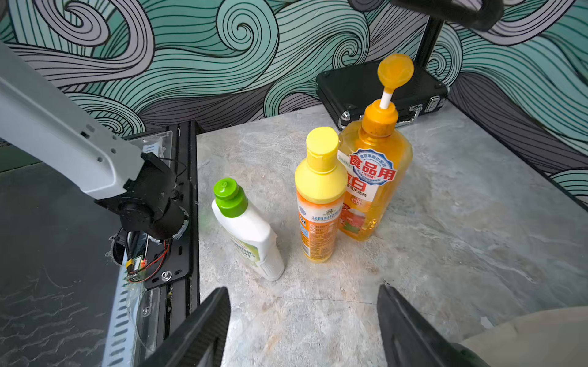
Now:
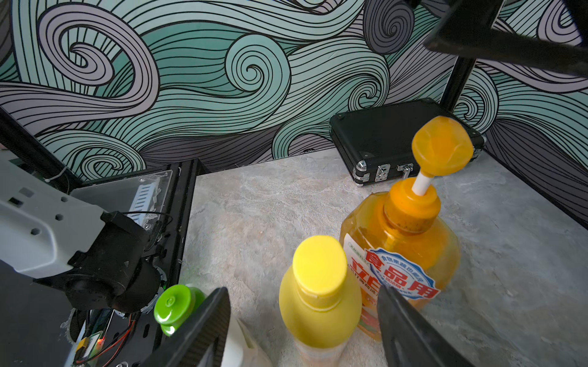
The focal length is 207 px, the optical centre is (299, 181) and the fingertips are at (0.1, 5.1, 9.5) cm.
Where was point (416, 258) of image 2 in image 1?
[382, 153]
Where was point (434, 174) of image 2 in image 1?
[391, 88]
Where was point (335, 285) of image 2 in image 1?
[332, 149]
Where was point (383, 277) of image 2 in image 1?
[362, 173]
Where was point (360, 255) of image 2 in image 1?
[346, 162]
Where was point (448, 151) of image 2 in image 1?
[398, 72]
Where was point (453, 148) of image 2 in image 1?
[401, 70]
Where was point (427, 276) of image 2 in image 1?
[388, 161]
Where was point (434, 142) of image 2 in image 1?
[390, 67]
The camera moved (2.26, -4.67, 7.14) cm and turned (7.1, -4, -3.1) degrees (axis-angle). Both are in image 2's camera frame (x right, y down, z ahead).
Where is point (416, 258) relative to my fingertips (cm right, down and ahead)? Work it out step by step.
Same point in image 1: (382, 153)
Lens distortion: small, but non-square pixels can throw off triangulation
Depth ≈ 14.6 cm
Right of the camera ≈ 8.3 cm
Down from the camera ≈ 5.1 cm
From the fingertips = (right, down, depth) − fingertips = (8.3, 5.1, 14.6) − (0.1, 5.1, 9.5) = (8.2, 0.0, 5.1) cm
Would closing now pinch that exact spot? no
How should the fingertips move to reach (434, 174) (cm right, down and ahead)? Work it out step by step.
Same point in image 1: (391, 88)
Lens distortion: small, but non-square pixels can throw off triangulation
Depth ≈ 12.0 cm
Right of the camera = (x − centre x) × depth ÷ focal length = (434 − 299) × 12.0 ÷ 207 = 7.8 cm
Down from the camera = (y − centre y) × depth ÷ focal length = (174 − 181) × 12.0 ÷ 207 = -0.4 cm
From the fingertips = (right, down, depth) − fingertips = (7.8, -0.4, 12.0) − (0.1, 5.1, 9.5) = (7.7, -5.5, 2.5) cm
Would closing now pinch that exact spot? no
